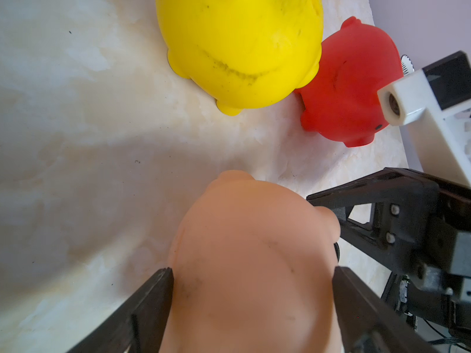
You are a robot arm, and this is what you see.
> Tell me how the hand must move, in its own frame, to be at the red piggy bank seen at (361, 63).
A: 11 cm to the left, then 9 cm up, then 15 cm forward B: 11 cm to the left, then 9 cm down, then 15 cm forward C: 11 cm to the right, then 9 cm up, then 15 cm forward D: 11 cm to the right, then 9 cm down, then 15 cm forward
C
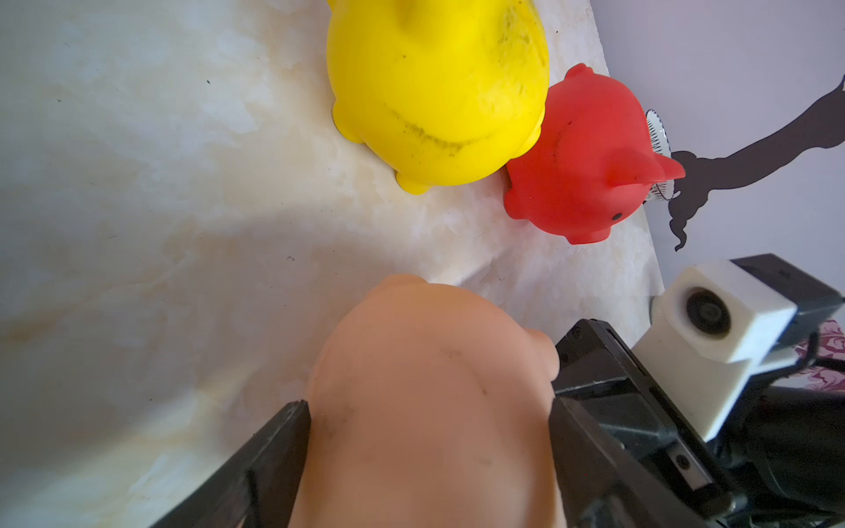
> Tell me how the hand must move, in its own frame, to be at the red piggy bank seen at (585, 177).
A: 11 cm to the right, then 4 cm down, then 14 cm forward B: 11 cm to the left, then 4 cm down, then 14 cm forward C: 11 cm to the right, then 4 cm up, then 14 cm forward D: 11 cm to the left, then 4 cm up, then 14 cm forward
C
